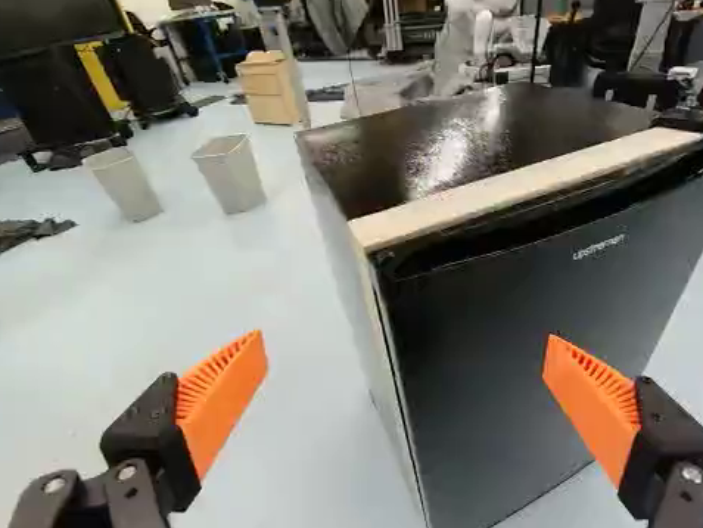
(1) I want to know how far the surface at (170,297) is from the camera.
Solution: 1725 millimetres.
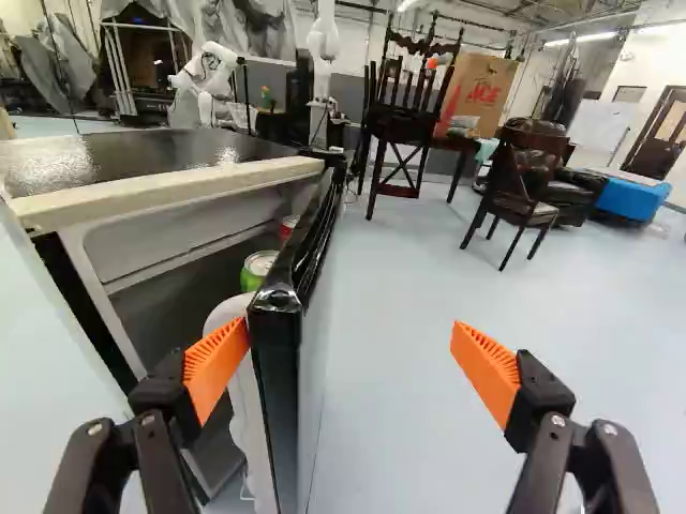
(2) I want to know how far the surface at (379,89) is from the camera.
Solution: 2295 millimetres.
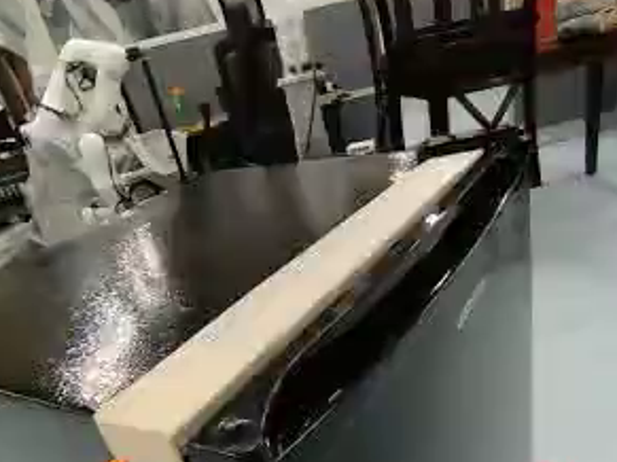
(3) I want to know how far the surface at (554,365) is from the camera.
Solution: 1415 millimetres.
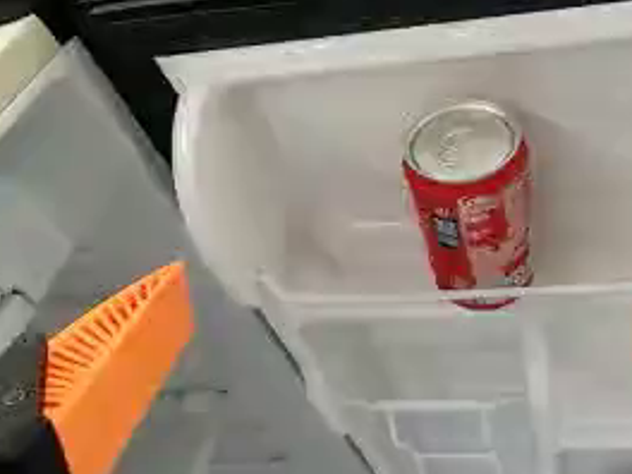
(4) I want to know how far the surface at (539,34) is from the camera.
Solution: 223 millimetres.
